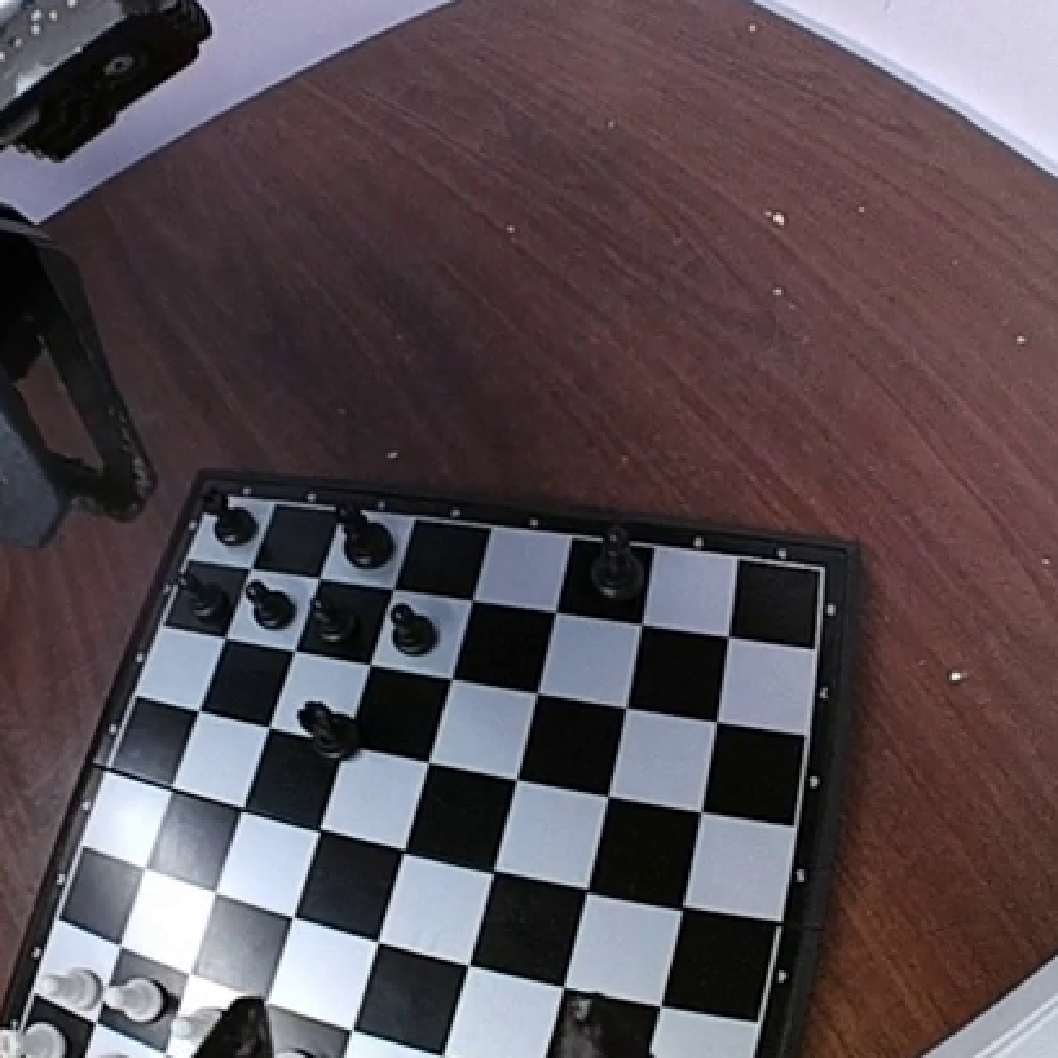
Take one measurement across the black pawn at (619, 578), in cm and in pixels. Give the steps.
Actual size: about 2.3 cm
Edge pixels: (602, 543), (630, 599)
Apparent size = sqrt((630 - 602)^2 + (599 - 543)^2) = 63 px
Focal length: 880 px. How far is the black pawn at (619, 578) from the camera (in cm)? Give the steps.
Depth = focal length * actual size / apparent size = 880 * 2.3 / 63 = 32.1 cm
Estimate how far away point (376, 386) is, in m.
0.41
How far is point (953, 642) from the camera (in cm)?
28.5
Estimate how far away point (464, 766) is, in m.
0.30
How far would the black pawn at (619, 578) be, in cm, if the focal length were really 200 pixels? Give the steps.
Depth = focal length * actual size / apparent size = 200 * 2.3 / 63 = 7.3 cm
